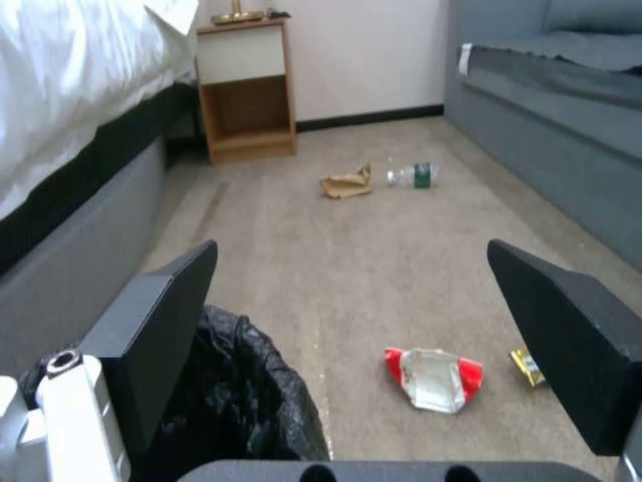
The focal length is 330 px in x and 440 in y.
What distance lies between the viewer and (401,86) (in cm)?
176.4

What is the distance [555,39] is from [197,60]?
4.520ft

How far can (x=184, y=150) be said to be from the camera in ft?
5.793

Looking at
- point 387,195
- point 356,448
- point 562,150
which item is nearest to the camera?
point 356,448

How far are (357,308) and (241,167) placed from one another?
3.151ft

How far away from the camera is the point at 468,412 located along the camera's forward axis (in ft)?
1.670

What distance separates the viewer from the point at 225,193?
4.151ft

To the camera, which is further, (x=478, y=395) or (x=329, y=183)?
(x=329, y=183)

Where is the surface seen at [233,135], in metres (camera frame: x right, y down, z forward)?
(-0.436, -0.397, 1.603)

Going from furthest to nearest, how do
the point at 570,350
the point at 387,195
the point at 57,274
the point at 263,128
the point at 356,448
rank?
the point at 263,128 > the point at 387,195 > the point at 57,274 > the point at 356,448 > the point at 570,350

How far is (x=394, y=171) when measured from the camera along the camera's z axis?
3.826 ft

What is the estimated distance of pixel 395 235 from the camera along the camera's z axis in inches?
36.50

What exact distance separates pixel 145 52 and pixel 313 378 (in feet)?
2.880

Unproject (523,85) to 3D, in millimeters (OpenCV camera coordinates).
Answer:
(628, -372, 1020)

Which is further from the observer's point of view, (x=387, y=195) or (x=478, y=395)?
(x=387, y=195)

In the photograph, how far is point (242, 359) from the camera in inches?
9.84

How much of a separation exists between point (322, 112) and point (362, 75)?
0.260m

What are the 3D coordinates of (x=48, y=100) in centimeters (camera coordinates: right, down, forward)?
(-48.9, -19.1, 58.1)

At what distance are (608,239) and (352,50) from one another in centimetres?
128.6

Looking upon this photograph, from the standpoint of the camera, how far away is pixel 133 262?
35.42 inches

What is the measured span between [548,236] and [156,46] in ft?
4.036

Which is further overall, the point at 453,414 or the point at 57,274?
the point at 57,274

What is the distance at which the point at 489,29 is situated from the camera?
1.496 meters
